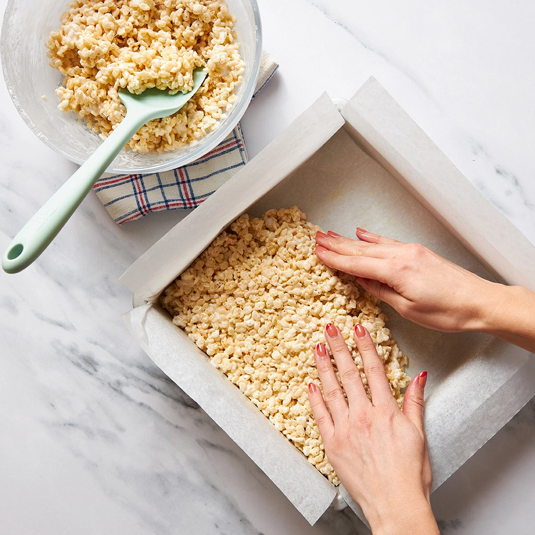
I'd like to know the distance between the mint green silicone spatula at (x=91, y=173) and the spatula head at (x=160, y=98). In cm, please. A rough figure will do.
Looks like 12 cm.
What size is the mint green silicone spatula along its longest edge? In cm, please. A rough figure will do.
About 25 cm.
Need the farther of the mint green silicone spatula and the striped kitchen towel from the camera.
That's the striped kitchen towel.
